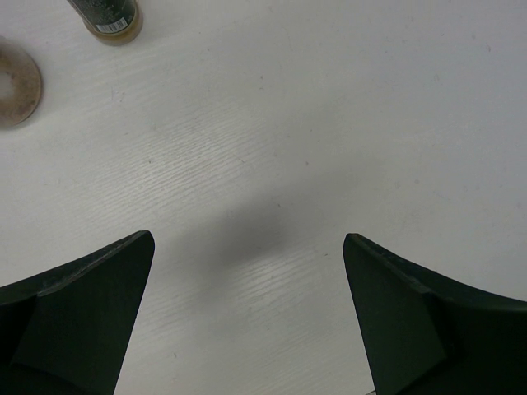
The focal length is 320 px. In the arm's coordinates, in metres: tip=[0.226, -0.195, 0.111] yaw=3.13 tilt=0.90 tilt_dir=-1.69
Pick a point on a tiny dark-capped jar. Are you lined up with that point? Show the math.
Tiny dark-capped jar: pixel (114, 20)
Spot straight below the gripper: (235, 226)
Offset right in the image ≈ -0.082 m
Offset up in the image ≈ 0.134 m
Image right, in the arm's axes = (cos(yaw), sin(yaw)) = (cos(3.13), sin(3.13)) = (-1.000, 0.012)
Image up, in the arm's axes = (-sin(yaw), cos(yaw)) = (-0.012, -1.000)
Move = offset right * image right + offset up * image up = -0.082 * (-1.000, 0.012) + 0.134 * (-0.012, -1.000) = (0.080, -0.135) m
Goal = tip + move = (0.226, -0.195) + (0.080, -0.135) = (0.306, -0.330) m
Length of the move = sqrt(0.080^2 + (-0.135)^2) = 0.157 m
Lined up (within 0.02 m)? 0.157 >= 0.02, so no
